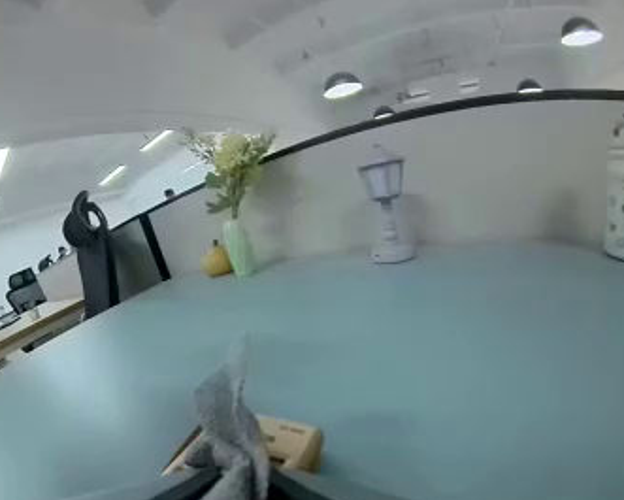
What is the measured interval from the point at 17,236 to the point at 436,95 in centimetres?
808.8

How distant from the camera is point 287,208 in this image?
676 mm

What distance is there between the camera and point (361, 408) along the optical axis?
17.2 centimetres

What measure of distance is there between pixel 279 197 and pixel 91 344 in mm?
513

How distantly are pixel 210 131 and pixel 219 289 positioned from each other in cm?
359.1

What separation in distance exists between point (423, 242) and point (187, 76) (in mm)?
3779

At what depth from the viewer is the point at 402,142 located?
0.549m

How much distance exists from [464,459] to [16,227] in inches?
240.35

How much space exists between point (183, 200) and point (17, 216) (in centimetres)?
533.4

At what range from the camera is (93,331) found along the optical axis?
0.472 m

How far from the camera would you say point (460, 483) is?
0.105m

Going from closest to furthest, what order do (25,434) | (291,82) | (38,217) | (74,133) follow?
(25,434)
(74,133)
(38,217)
(291,82)

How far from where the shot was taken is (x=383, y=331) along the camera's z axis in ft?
0.892

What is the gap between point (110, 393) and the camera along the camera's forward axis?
0.228 metres

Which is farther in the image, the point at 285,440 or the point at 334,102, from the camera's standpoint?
the point at 334,102

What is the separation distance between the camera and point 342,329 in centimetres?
29.1

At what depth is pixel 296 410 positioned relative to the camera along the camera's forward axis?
17.9 centimetres

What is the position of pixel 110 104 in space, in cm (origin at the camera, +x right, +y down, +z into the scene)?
(-183.3, -153.3, 230.6)

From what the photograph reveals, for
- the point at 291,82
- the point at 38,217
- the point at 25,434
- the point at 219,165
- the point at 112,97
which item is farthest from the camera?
the point at 291,82

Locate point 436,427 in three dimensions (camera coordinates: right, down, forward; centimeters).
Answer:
(7.8, 9.8, 14.5)

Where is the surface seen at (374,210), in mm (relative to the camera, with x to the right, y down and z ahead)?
(126, -81, 600)

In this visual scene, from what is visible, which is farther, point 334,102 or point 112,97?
point 334,102

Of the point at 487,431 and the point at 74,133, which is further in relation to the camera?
the point at 74,133
